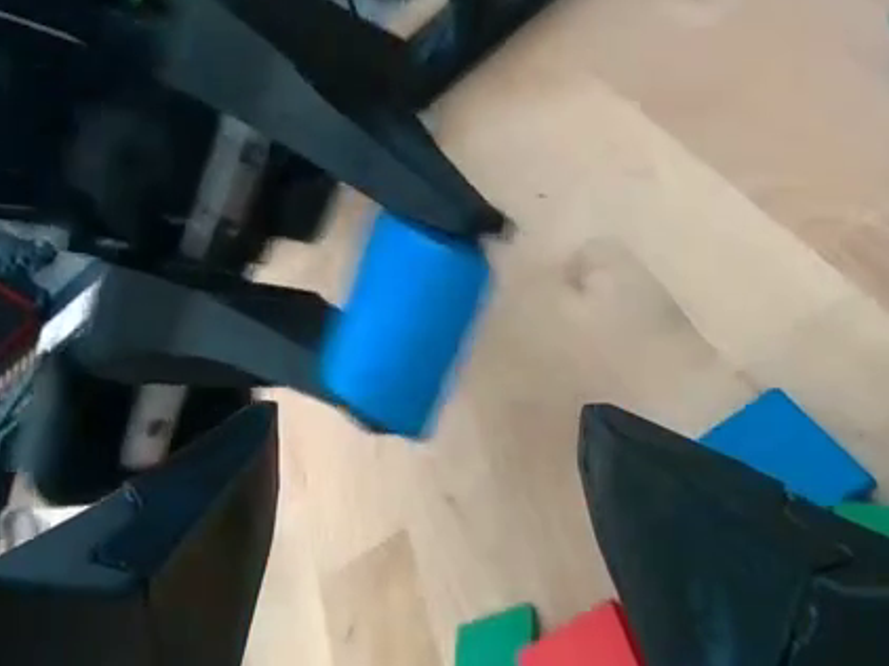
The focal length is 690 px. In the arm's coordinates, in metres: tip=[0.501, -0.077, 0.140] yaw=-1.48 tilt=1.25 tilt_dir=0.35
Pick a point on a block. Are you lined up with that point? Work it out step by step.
Block: pixel (403, 323)
Going straight down, the gripper lands at: (439, 438)
Offset right in the image ≈ 0.006 m, after correcting for the viewing angle (in raw pixels, the point is left of the landing spot)
Offset up in the image ≈ 0.010 m
Image right, in the arm's axes = (cos(yaw), sin(yaw)) = (cos(-1.48), sin(-1.48)) = (0.091, -0.996)
Image up, in the arm's axes = (-sin(yaw), cos(yaw)) = (0.996, 0.091)
Move = offset right × image right + offset up × image up = 0.006 × (0.091, -0.996) + 0.010 × (0.996, 0.091) = (0.011, -0.005) m
Target = tip + move = (0.501, -0.077) + (0.011, -0.005) = (0.512, -0.082) m
Distance to move = √(0.011² + (-0.005)²) = 0.012 m
Lined up (within 0.02 m)? 0.012 < 0.02, so yes
